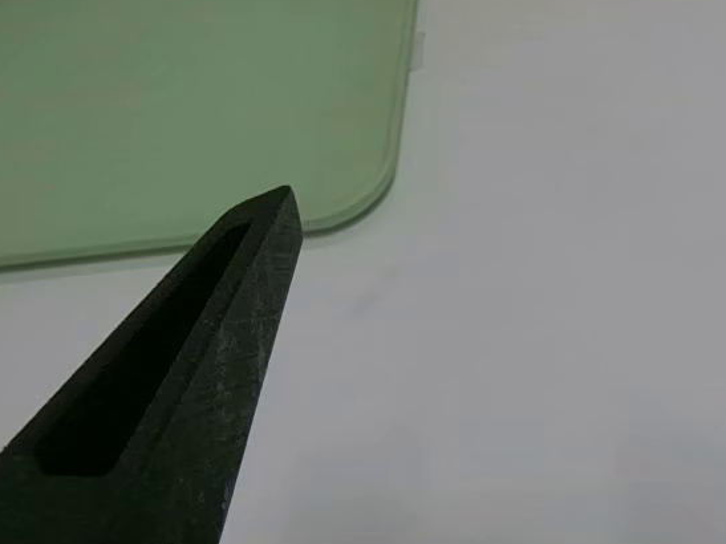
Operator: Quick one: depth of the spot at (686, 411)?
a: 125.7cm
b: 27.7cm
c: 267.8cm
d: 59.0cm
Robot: b
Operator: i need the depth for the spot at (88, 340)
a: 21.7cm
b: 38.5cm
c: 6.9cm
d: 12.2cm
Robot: b
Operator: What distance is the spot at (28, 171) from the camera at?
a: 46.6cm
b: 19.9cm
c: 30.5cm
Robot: a
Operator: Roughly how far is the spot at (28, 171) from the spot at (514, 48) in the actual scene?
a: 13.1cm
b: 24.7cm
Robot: b
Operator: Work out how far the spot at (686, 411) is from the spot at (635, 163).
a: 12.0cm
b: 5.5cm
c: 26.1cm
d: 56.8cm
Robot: a
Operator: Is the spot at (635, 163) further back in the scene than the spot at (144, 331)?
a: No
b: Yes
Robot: b
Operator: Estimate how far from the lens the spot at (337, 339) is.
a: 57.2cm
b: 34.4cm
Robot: b
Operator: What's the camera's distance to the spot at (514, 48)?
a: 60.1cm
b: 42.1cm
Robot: b
